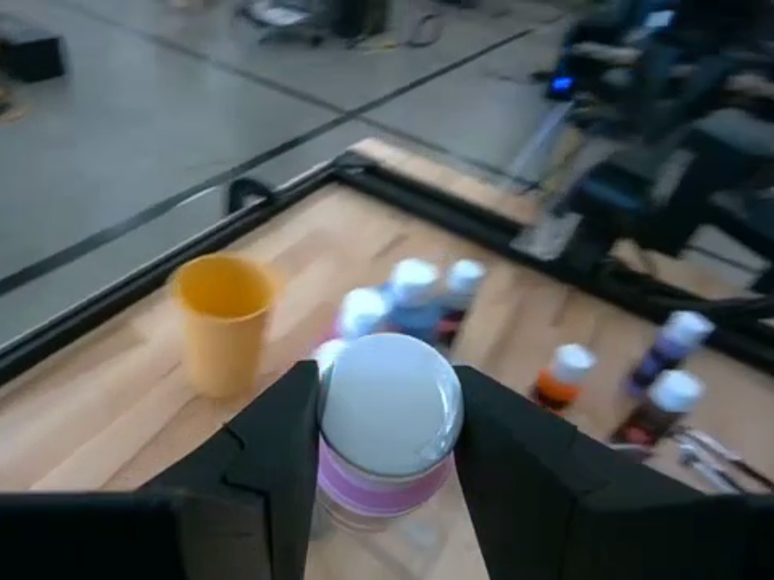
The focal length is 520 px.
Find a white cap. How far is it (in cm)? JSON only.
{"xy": [678, 389], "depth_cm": 40.2}
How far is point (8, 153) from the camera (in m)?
2.35
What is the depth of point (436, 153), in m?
2.92
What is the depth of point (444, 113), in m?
3.40
